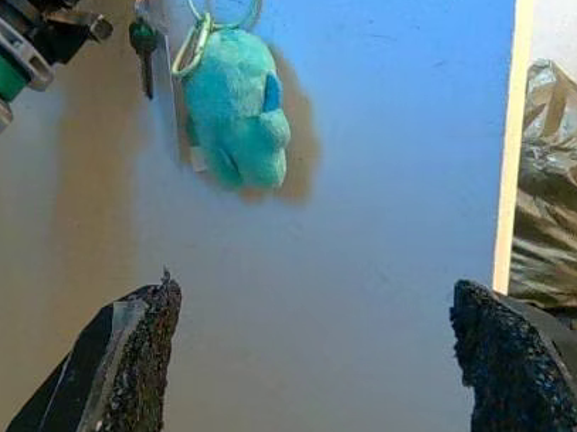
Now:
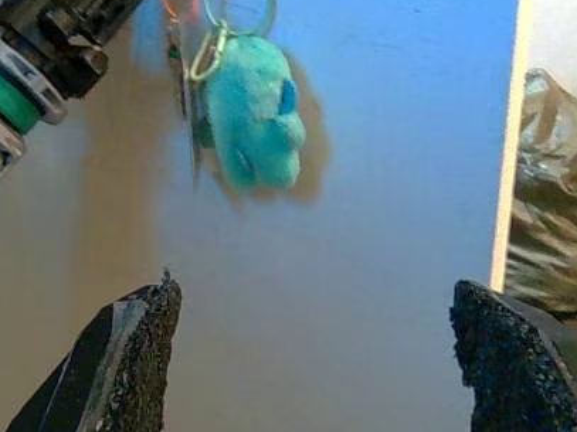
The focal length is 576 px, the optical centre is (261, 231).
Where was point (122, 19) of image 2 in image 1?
moved
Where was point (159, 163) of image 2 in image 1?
[147, 163]
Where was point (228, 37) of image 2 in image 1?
[211, 31]
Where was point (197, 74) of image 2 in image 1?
[179, 69]
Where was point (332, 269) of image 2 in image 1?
[326, 271]
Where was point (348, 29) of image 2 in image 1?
[336, 19]
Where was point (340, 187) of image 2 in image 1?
[332, 185]
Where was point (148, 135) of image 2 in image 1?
[134, 134]
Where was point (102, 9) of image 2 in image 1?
moved
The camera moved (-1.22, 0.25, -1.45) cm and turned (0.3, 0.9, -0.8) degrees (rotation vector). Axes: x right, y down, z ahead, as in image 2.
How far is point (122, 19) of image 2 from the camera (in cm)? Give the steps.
Match in image 1: it moved, so can't triangulate
Depth ≈ 32.8 cm
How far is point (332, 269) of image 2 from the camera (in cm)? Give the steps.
Match in image 1: (326, 271)
Lens distortion: small
With the camera's turn undone = (326, 271) rotated by (-0.3, -0.9, 0.8) degrees = (316, 275)
Disparity in x = 316 - 332 = -16 px
Pixels from centre = 316 - 261 = 55 px
Depth = (focal length · move right - pixels from centre · move ahead) / disparity = (576 · (-1.22) - 55 · (-1.45)) / (-16) = (-702.72 - (-79.75)) / (-16) = -622.97 / (-16) = 38.9 cm
